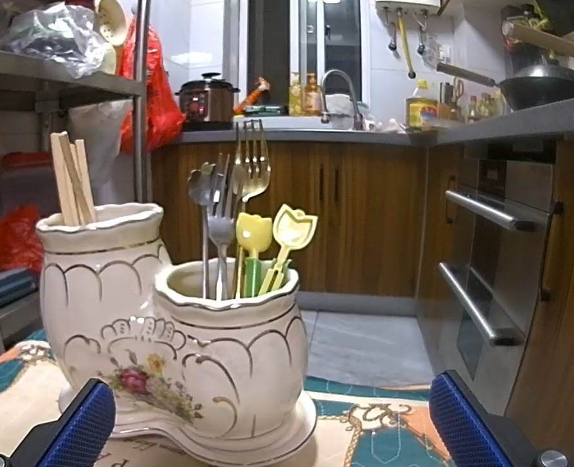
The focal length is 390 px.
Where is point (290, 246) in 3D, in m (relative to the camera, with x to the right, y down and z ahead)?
(0.002, 0.008, 0.234)

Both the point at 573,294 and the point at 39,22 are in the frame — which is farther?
the point at 39,22

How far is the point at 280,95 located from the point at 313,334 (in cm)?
142.5

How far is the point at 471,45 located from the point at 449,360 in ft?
5.017

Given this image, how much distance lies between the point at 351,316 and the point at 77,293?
1.597m

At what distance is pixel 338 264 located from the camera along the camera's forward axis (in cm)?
168.4

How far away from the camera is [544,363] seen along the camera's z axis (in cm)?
47.6

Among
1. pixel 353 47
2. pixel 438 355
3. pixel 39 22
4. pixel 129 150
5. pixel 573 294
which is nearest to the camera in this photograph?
pixel 573 294

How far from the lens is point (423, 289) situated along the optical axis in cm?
153.2

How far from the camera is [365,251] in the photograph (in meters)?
1.654

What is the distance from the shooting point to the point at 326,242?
167.2cm

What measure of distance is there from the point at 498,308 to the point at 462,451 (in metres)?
0.739

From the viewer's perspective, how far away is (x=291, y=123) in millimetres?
2104

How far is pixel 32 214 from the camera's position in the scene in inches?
27.46

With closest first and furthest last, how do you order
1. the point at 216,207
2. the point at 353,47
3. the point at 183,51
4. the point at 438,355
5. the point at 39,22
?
the point at 216,207 < the point at 39,22 < the point at 438,355 < the point at 183,51 < the point at 353,47

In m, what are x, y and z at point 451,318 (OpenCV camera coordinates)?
(0.487, 0.240, 1.073)

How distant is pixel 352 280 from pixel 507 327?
1.054 metres

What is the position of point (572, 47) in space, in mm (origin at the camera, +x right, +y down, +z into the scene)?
(538, -366, 540)

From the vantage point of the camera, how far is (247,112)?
223.2cm

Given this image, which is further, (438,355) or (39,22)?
(438,355)

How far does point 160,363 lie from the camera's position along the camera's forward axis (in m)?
0.196

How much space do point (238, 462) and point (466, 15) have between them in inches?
83.53

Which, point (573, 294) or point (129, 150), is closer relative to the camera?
point (573, 294)
